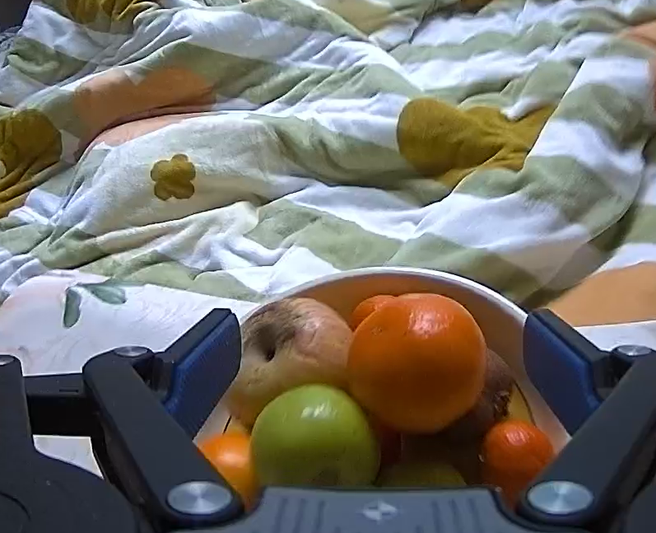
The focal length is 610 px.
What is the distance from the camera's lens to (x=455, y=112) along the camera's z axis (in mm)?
669

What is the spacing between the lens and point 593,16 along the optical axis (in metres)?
0.773

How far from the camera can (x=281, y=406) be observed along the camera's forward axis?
23.4 cm

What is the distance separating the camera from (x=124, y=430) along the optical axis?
0.247 feet

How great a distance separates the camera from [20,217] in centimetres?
88.1

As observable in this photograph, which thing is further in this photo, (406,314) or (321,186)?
(321,186)

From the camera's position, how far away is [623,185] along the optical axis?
571 mm

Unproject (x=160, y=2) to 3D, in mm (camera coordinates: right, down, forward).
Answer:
(-290, -435, 942)

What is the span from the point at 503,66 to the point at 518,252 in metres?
0.390

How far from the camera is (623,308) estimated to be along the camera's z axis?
461 millimetres

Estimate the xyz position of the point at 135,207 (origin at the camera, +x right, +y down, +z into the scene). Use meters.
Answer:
(-0.249, -0.071, 0.764)

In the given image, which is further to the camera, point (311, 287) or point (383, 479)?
point (311, 287)

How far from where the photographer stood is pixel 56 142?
933mm

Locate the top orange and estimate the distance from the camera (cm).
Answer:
(417, 362), 22.3 cm

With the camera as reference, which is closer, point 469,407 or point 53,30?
point 469,407

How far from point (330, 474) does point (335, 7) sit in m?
0.858

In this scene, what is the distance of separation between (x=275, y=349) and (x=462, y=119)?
0.464m

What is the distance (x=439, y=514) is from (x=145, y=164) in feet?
2.563
